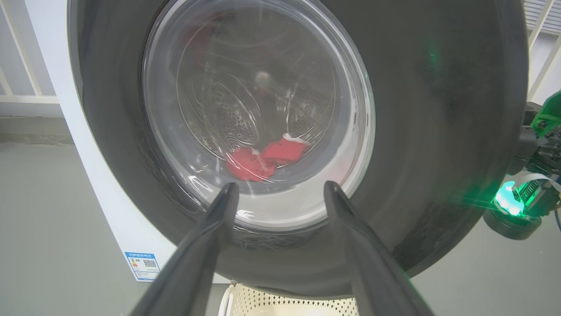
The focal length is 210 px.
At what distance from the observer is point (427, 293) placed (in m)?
0.602

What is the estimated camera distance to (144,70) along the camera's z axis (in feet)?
0.986

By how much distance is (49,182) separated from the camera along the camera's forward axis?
94.7cm

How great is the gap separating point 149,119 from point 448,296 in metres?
0.865

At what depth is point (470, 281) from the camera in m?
0.642

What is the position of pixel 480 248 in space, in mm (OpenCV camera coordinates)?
(735, 288, 760)

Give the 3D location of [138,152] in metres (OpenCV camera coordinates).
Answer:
(-0.223, -0.028, 0.327)

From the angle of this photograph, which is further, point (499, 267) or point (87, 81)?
point (499, 267)

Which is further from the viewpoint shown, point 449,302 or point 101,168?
point 449,302

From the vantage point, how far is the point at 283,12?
286 mm

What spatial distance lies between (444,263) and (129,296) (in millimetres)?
956

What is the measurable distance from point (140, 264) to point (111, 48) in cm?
48.4

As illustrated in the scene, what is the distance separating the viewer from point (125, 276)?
589 millimetres

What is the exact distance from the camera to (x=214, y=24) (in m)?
0.301

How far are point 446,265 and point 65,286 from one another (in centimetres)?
114.7

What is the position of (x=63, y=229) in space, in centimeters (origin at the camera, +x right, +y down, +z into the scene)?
(-77.4, 20.8, 71.9)

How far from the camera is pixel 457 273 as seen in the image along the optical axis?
66.6 cm

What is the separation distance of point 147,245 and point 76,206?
2.037 ft

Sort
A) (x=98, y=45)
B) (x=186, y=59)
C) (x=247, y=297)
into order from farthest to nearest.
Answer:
(x=247, y=297)
(x=186, y=59)
(x=98, y=45)

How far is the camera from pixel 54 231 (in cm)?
70.7

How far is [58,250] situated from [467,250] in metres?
1.391

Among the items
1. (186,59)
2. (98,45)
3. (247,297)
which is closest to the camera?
(98,45)
